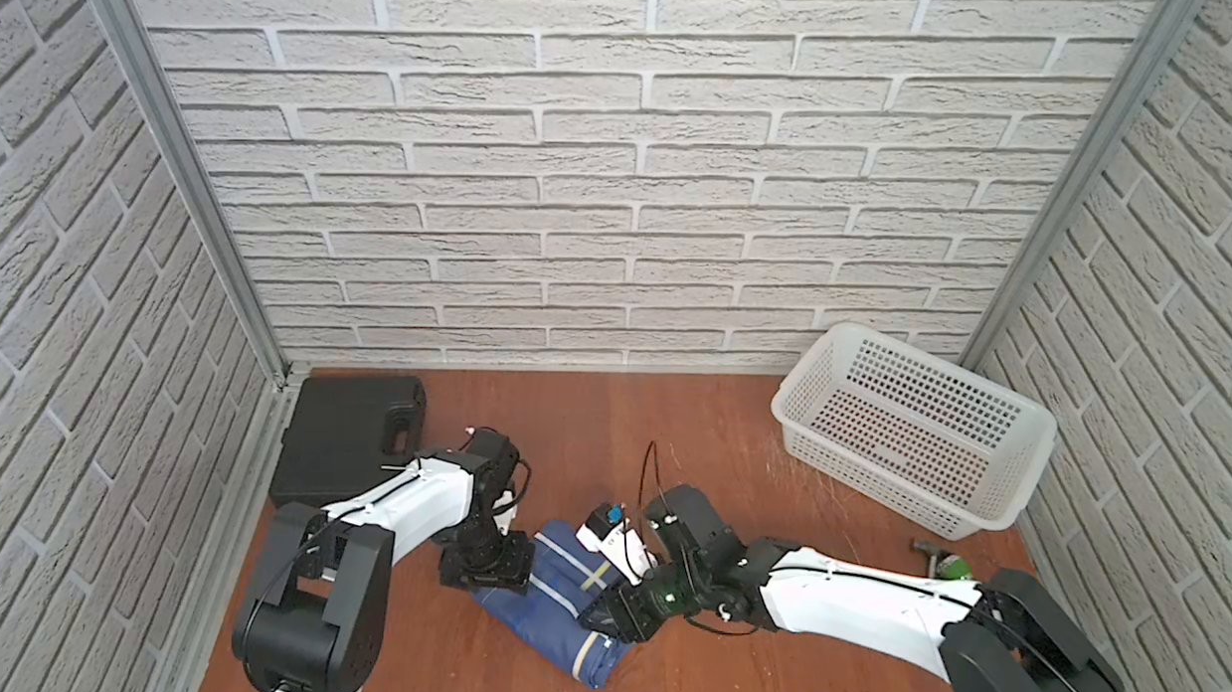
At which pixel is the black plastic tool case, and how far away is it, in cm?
(341, 429), 107.1 cm
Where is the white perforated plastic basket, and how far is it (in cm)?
(947, 449), 112.0 cm
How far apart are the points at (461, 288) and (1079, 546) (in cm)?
96.7
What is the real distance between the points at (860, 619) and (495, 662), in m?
0.501
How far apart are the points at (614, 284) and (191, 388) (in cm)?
63.3
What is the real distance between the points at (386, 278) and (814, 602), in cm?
83.0
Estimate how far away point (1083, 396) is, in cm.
97.9
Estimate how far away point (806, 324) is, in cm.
120.7
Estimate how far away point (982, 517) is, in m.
0.931
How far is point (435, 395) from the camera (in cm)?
119.8
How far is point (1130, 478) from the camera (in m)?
0.893
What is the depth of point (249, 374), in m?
1.193
